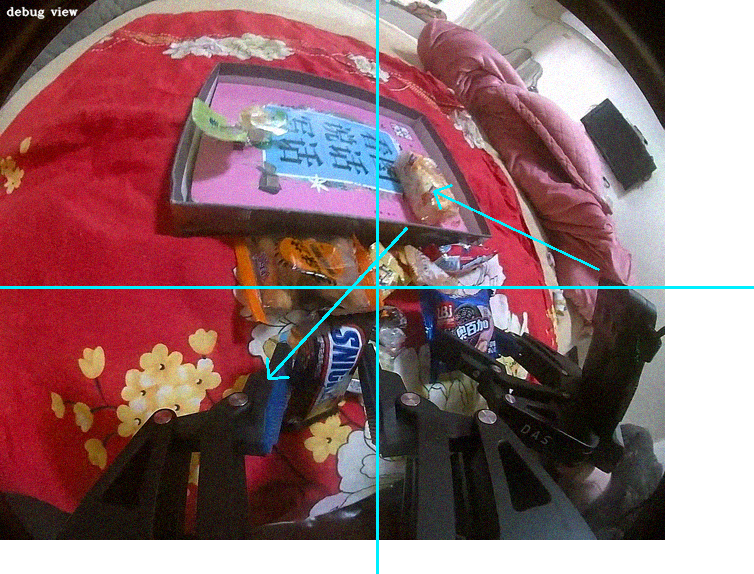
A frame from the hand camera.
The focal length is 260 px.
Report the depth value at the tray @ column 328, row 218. 16.1 cm
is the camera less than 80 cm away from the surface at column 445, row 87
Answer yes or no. yes
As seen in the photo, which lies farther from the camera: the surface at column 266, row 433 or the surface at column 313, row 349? the surface at column 313, row 349
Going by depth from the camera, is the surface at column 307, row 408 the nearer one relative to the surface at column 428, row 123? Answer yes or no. yes
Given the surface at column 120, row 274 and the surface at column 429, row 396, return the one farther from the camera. the surface at column 429, row 396
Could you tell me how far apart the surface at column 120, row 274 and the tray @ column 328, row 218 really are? 13.5 cm
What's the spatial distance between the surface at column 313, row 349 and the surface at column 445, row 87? 65.2 cm
